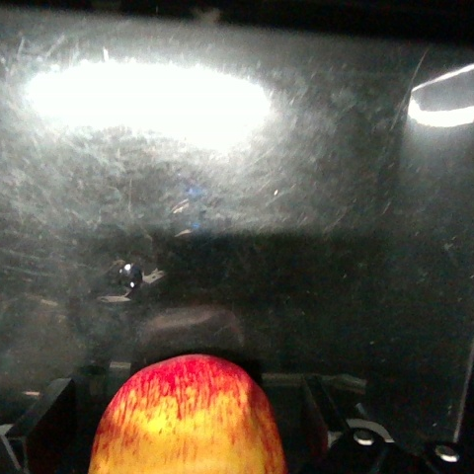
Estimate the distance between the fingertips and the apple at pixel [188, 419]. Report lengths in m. 0.052 m
